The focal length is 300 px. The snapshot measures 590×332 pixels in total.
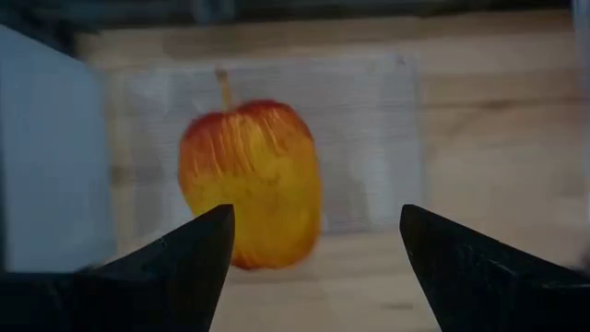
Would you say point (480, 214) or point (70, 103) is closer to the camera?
point (70, 103)

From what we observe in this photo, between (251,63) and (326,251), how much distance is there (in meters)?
0.133

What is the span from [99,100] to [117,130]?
0.83 inches

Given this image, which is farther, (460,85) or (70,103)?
(460,85)

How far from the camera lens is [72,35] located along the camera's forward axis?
0.629 ft

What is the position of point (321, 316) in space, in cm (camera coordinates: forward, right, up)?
(19.8, 1.6, -9.9)

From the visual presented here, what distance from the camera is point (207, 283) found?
81 mm

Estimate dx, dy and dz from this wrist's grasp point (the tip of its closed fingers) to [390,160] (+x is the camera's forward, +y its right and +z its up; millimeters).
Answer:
(87, 52, 25)

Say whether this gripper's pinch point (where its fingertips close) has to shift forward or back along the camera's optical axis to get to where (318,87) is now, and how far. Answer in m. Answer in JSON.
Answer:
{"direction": "forward", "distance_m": 0.086}

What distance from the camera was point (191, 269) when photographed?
0.071 meters

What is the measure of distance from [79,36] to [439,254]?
0.239m

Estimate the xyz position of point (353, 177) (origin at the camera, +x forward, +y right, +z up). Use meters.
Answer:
(0.197, 0.037, -0.006)

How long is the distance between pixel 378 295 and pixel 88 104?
22.0 centimetres

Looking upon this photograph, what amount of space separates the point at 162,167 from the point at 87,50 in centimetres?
9.1

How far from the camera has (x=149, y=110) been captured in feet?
0.638

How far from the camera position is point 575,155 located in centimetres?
20.0

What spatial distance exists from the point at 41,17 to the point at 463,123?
267mm

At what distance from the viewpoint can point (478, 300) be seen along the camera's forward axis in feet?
0.229

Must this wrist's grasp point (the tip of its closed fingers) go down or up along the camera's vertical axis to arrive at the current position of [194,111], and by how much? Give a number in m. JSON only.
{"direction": "up", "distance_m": 0.057}

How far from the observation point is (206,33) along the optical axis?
19.4 cm

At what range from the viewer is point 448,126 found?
19.8 cm

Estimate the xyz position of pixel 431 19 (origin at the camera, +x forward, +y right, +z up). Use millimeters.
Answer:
(197, 90, 99)

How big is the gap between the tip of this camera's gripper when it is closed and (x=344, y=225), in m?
0.092

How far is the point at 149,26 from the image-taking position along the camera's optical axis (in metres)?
0.191
